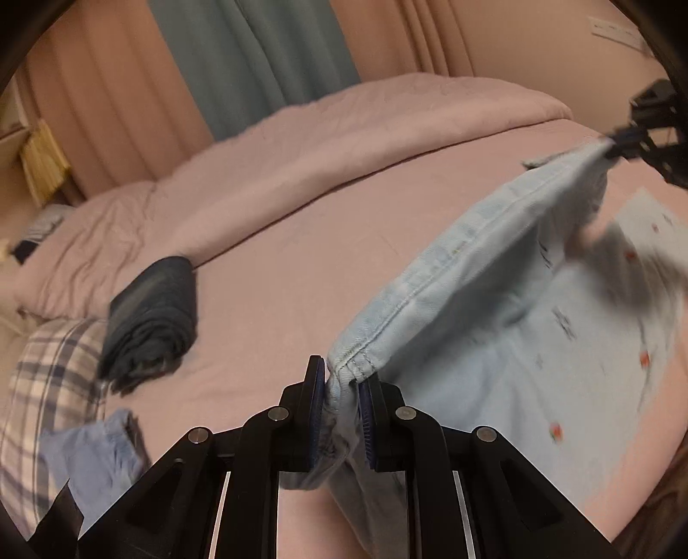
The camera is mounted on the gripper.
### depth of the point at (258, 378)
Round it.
22cm

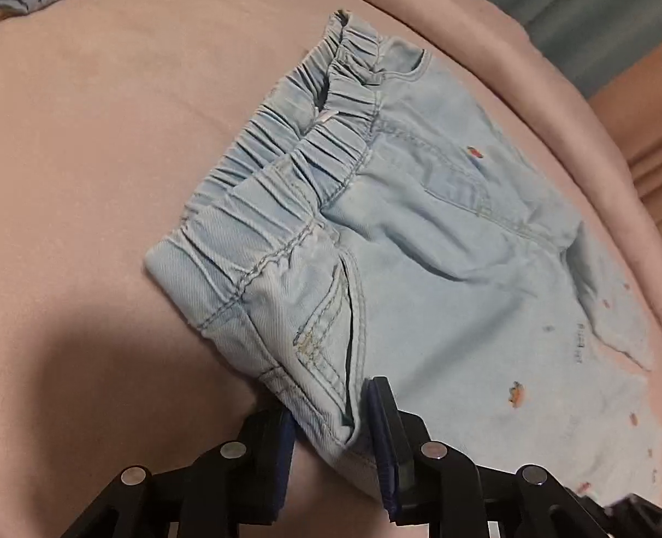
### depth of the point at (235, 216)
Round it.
11cm

